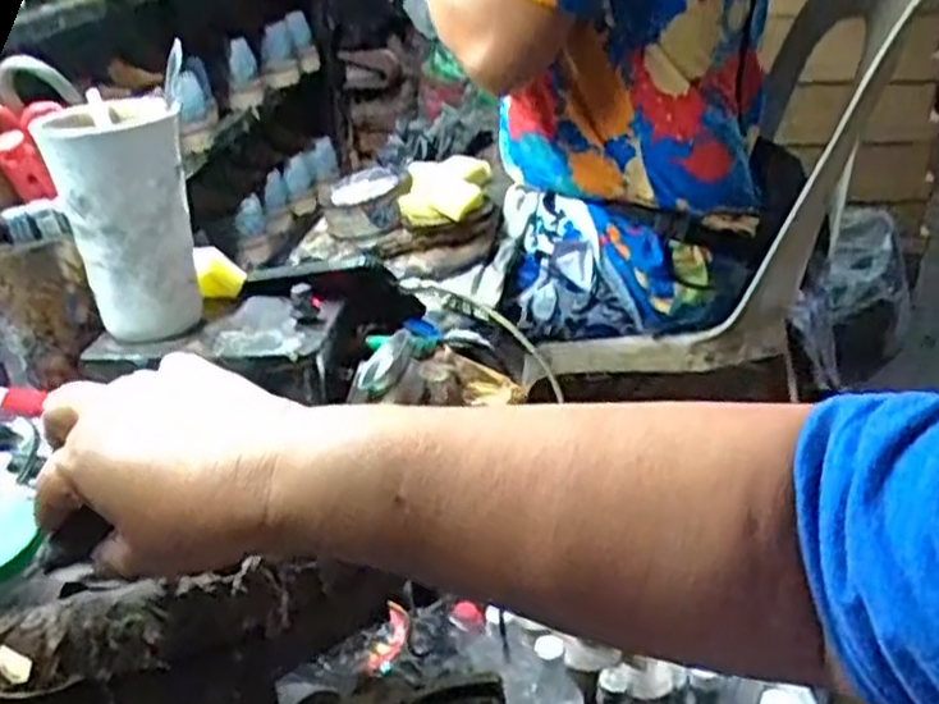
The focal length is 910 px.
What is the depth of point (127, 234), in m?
0.536
